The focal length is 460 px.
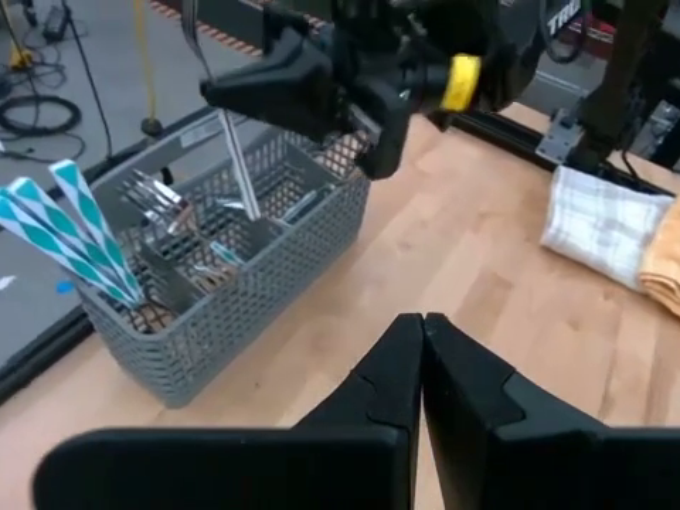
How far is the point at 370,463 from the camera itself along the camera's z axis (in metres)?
0.034

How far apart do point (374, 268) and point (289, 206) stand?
14.0cm

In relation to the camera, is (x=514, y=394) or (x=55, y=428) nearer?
(x=514, y=394)

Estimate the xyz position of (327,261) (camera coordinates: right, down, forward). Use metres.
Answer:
(-0.013, 0.008, 0.561)

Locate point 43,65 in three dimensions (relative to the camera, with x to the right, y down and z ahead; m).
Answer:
(-1.389, -0.889, 2.278)

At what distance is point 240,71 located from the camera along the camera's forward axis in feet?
0.998

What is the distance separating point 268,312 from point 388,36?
0.294m

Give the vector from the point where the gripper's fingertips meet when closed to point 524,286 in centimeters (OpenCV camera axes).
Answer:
(22.6, 2.2, 48.2)

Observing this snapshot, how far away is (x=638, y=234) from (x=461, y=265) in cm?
28.2

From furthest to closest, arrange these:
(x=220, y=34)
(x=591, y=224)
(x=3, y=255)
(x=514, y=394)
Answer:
1. (x=220, y=34)
2. (x=3, y=255)
3. (x=591, y=224)
4. (x=514, y=394)

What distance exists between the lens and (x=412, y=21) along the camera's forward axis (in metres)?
0.319

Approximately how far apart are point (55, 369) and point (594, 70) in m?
3.048

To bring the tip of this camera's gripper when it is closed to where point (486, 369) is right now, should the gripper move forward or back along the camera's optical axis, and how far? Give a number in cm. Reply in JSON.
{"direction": "back", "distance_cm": 3.4}

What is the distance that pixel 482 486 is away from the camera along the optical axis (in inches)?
2.49

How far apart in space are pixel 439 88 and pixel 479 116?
52.6cm

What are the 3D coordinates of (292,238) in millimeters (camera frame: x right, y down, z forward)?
(-44, -15, 439)

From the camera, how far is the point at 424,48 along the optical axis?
1.124 feet

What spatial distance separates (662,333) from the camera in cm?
56.1

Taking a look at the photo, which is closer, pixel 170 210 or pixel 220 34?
pixel 170 210

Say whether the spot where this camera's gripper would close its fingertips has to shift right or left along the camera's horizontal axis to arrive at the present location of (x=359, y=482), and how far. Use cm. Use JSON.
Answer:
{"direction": "left", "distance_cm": 1.8}

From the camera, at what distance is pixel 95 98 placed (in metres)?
2.128

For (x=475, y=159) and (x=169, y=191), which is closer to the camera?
(x=169, y=191)

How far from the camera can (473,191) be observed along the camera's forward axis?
71.0 cm

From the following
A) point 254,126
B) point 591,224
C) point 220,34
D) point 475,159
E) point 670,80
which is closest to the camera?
point 254,126

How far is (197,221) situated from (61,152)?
1800 mm

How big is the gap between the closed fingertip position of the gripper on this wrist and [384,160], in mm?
212

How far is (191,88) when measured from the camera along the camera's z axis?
7.571 ft
